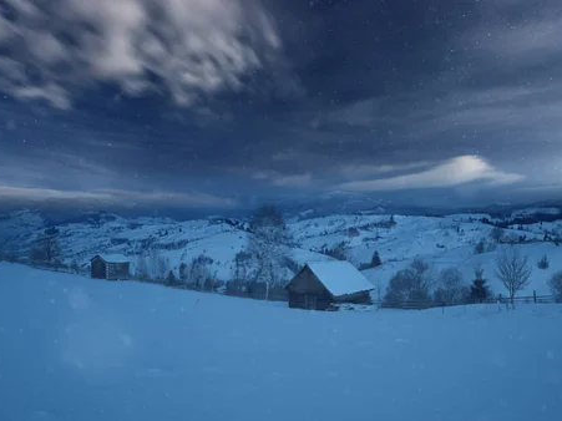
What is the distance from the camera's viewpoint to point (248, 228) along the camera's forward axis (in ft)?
130

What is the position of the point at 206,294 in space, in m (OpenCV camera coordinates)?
(-6.59, 7.41, 29.79)

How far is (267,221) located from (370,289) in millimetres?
14629

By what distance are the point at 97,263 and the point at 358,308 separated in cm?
3312

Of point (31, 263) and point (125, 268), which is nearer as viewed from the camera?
point (31, 263)

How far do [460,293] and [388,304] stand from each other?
1767 inches

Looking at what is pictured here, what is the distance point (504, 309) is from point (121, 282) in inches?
1168

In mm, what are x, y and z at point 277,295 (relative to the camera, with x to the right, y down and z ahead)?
(-519, 11385, 45179)

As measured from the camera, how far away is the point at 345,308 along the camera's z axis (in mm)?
33903

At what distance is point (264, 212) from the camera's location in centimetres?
3864

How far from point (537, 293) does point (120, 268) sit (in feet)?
271

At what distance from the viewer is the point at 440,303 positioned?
34528mm

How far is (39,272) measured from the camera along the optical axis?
2315cm

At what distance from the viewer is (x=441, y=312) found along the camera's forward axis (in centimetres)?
2579

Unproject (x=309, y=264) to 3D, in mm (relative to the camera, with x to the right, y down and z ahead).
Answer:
(3180, 6066, 37905)

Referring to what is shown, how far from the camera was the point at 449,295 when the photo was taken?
67943 millimetres

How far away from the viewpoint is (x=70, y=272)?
32.1m

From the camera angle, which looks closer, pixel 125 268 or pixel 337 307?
pixel 337 307

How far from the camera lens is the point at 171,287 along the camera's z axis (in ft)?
110

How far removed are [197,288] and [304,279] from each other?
12880mm
